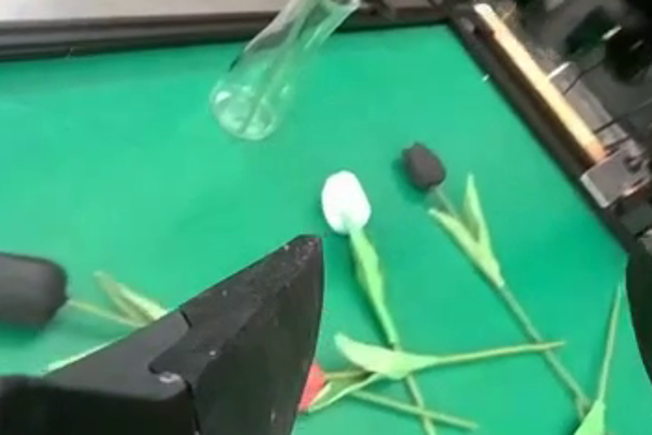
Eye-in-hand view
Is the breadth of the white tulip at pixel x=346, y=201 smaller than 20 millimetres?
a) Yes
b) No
b) No
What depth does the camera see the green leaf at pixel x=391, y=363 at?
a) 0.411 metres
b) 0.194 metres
a) 0.411 metres
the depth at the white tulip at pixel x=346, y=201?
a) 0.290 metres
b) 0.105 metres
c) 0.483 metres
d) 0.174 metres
c) 0.483 metres
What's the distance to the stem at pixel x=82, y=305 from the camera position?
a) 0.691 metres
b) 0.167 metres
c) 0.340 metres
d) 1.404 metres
c) 0.340 metres
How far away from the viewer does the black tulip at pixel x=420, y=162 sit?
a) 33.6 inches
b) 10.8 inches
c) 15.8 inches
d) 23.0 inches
d) 23.0 inches
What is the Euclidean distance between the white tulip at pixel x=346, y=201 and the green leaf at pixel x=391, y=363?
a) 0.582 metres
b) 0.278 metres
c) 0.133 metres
c) 0.133 metres
